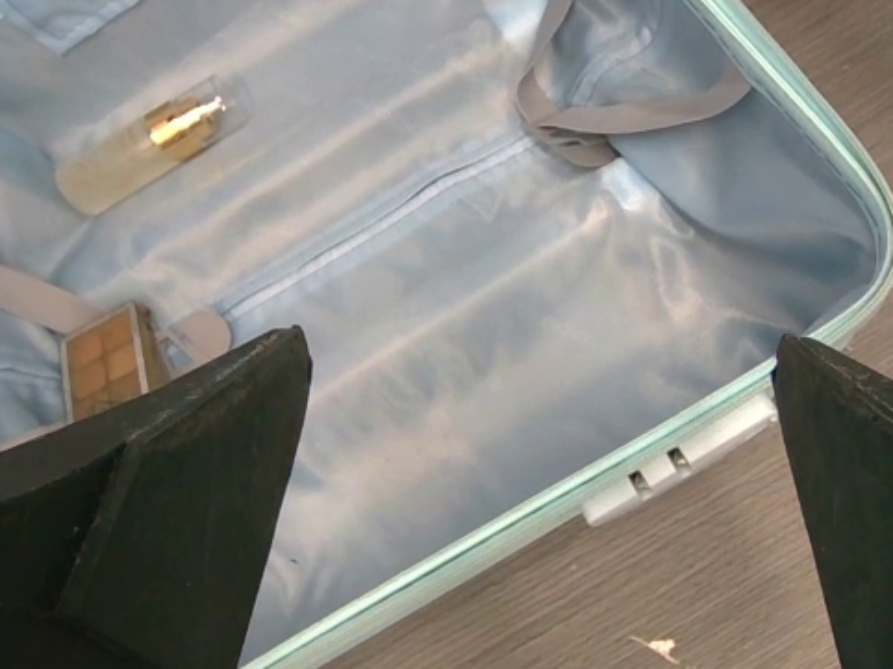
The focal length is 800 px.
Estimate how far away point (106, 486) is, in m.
0.082
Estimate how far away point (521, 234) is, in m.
0.436
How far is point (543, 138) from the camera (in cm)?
45.2
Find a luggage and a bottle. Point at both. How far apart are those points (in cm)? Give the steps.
Luggage: at (464, 141), depth ≈ 47.3 cm
Bottle: at (180, 128), depth ≈ 50.5 cm
Difference in the image plane ≈ 18.4 cm
Depth difference = 50.5 - 47.3 = 3.2 cm
Total distance = sqrt(difference in the image plane^2 + depth difference^2) = sqrt(18.4^2 + 3.2^2) = 18.7 cm
